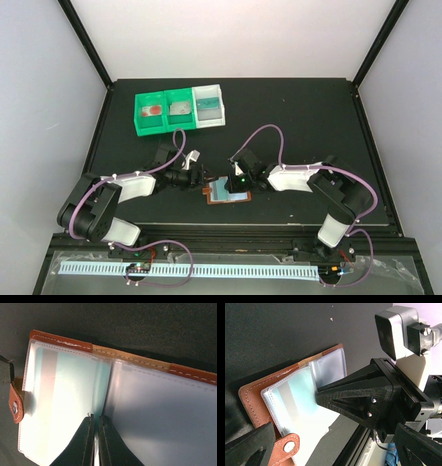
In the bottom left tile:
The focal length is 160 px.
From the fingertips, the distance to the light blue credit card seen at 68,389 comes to 3 cm.
